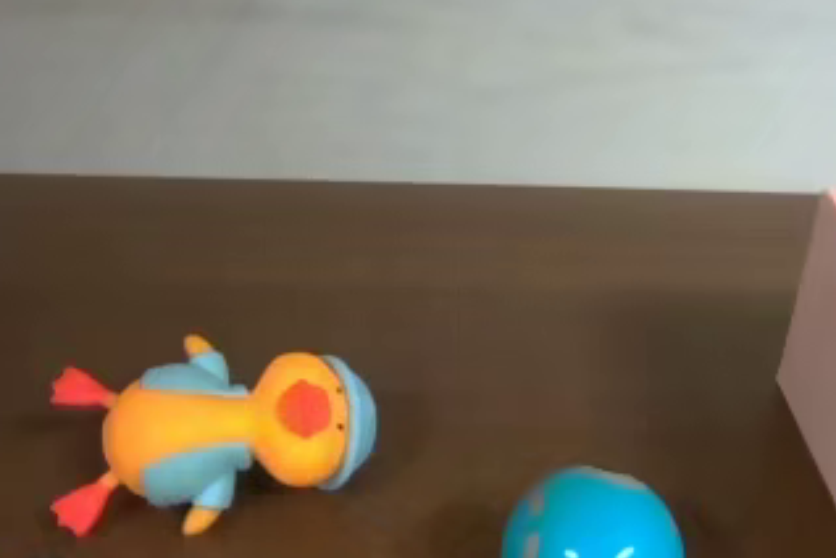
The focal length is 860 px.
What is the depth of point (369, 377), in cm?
41.7
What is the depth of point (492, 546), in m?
0.326
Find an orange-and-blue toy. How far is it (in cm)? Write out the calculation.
Pixel: (195, 427)
Edge pixels: (103, 435), (374, 435)
Apparent span = 374 - 103 = 271 px
Real span ≈ 10.0 cm
Distance = focal length × real span / apparent span = 860 × 10.0 / 271 = 31.7 cm
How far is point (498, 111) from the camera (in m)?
0.599
